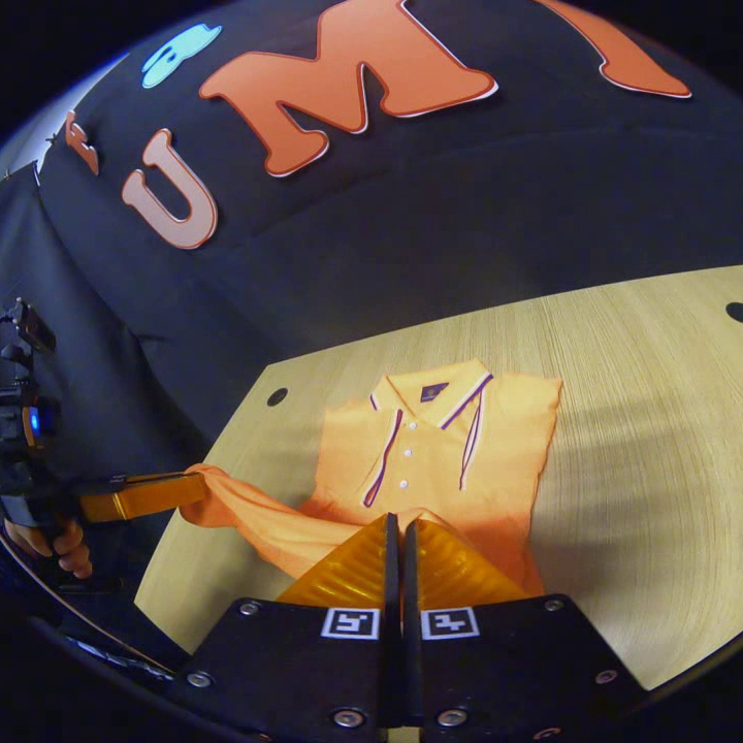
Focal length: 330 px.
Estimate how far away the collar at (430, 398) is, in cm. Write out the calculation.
True size ≈ 13.8 cm
Opposite edges: (377, 409), (480, 389)
Size in pixels = √((480 − 377)² + (409 − 389)²) = 105 px
Distance = focal length × true size ÷ size in pixels = 330 × 13.8 ÷ 105 = 43.4 cm
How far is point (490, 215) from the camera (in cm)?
39.8
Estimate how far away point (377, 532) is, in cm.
12.4
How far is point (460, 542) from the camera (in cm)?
11.4
